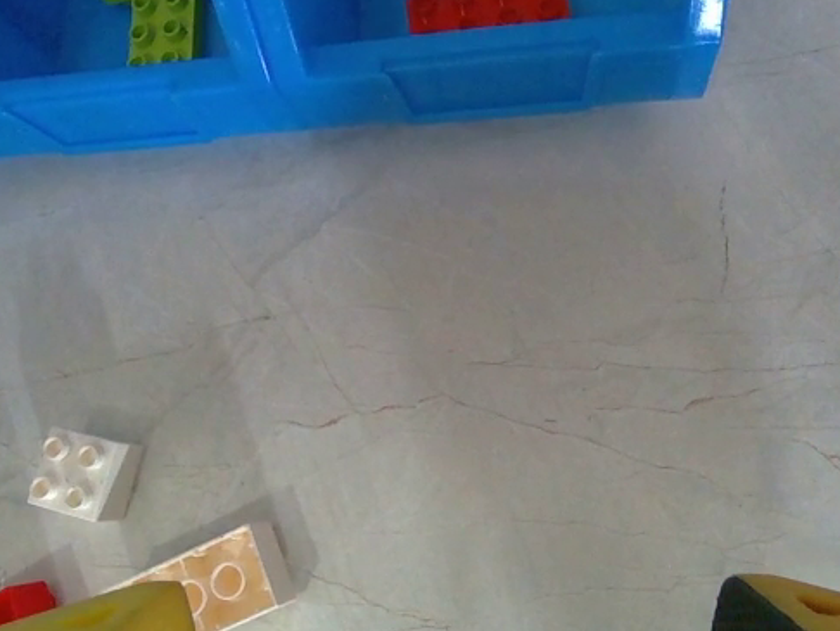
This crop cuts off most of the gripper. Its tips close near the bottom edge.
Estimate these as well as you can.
Along the hand's own axes, what displacement gets it to the lime green lego @ (165, 33)? Reply in plain English.
12.8 centimeters to the left, 7.0 centimeters up and 26.9 centimeters forward, gripper frame.

As the gripper's camera sees it, which way, up or down, to aim at the blue tray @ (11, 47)? Reply in plain English.
Up, toward the blue tray.

I need the approach-axis distance from the fingertips to the blue tray. Reply in plain English.
26.3 centimeters or so.

what's the side-to-side gap from the fingers to the blue tray
Reply in plain English.
Looks like 19.6 centimeters to the left.

